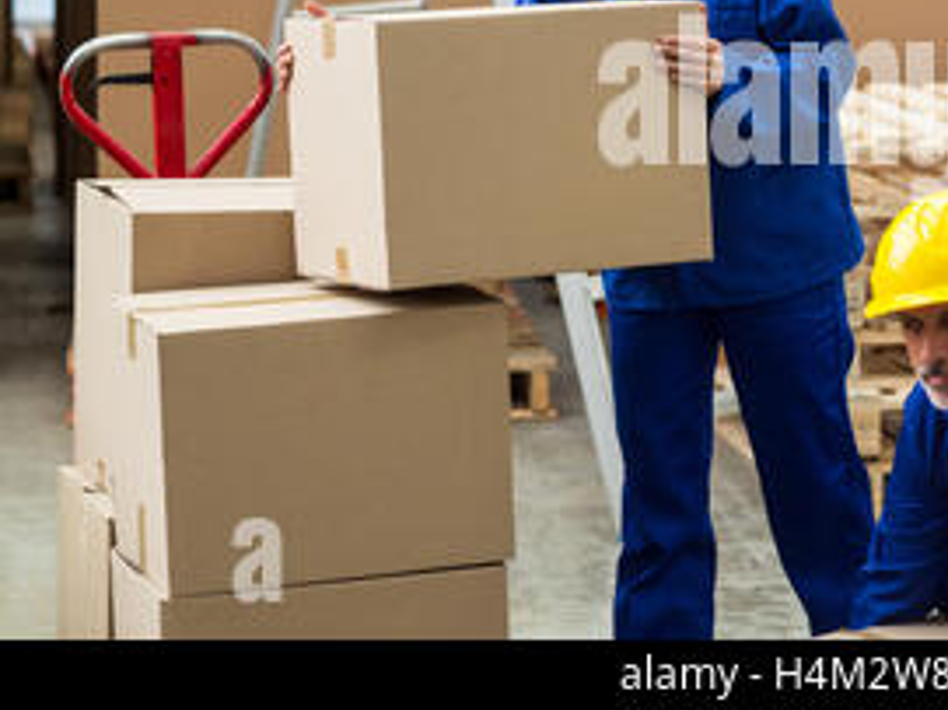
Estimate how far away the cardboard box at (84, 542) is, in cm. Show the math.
Edge pixels: (79, 468), (76, 639)
Actual size ≈ 28.2 cm
Size in pixels = √((79 − 76)² + (639 − 468)²) = 171 px
Focal length ≈ 2400 px
Depth = focal length × actual size / size in pixels = 2400 × 28.2 / 171 = 395.8 cm
